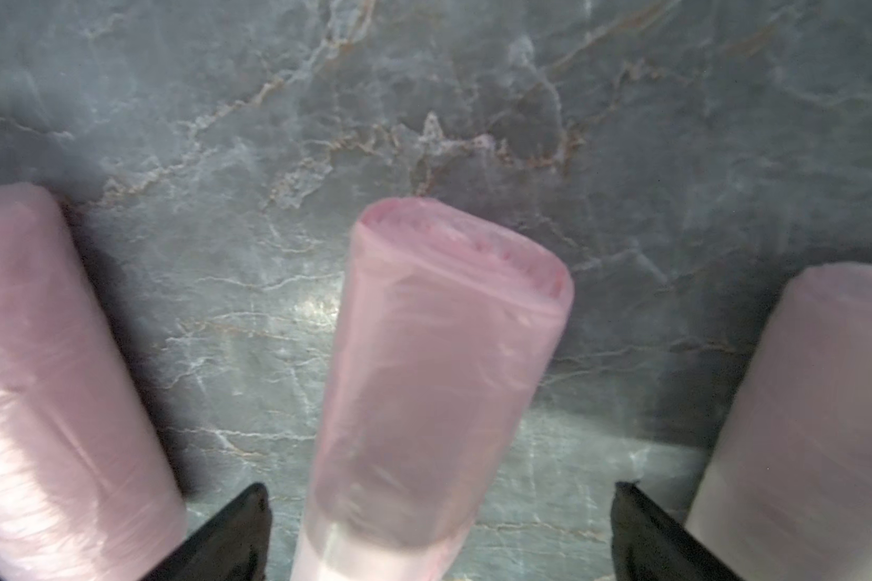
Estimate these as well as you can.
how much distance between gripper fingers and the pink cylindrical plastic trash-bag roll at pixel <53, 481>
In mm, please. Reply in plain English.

That's about 117 millimeters.

